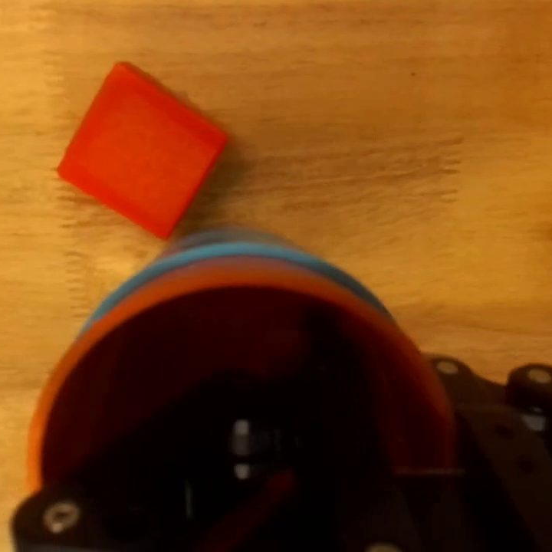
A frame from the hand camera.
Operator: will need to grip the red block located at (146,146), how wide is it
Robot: 0.037 metres
